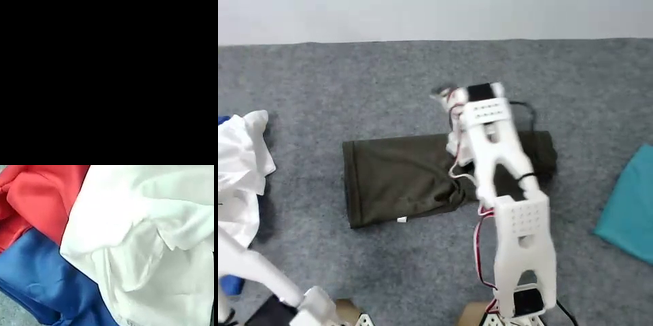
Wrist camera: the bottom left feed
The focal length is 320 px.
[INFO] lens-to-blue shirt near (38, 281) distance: 10 inches
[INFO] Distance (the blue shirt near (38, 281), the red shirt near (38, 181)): 3 inches
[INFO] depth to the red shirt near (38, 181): 10 inches
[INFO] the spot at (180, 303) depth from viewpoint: 9 inches
